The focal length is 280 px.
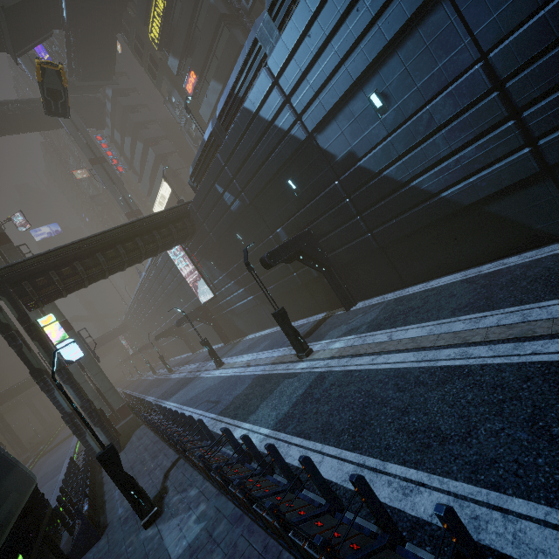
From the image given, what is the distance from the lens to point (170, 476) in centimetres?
993

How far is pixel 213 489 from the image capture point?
7.74 metres

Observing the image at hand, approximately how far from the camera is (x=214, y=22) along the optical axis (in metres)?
24.0

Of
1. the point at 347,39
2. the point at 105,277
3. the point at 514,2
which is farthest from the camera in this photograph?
the point at 105,277

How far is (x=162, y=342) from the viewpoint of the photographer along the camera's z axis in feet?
168

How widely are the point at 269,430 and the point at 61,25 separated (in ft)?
151

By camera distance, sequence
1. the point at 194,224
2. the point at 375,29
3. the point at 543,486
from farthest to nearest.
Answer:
the point at 194,224 → the point at 375,29 → the point at 543,486

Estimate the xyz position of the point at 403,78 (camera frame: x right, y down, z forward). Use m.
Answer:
(4.22, -6.83, 9.48)

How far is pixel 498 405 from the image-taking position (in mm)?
5000

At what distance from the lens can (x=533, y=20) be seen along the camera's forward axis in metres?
7.05

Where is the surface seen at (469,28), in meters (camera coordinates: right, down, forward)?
(5.51, -7.28, 8.10)

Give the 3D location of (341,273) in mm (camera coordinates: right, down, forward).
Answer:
(3437, -312, 15383)

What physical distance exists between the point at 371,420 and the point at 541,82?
32.2 ft

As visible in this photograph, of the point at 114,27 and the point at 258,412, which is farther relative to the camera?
the point at 114,27

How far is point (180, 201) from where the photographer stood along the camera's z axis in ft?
94.2

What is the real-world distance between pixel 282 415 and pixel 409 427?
454 centimetres

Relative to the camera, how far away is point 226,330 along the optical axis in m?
29.6

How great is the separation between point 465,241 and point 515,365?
20.9 ft

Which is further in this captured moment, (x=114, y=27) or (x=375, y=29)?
(x=114, y=27)

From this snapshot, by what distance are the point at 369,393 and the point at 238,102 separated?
49.9ft

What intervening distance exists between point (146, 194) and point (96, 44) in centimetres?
2341

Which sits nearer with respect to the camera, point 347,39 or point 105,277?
point 347,39

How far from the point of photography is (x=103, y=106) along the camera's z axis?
148ft
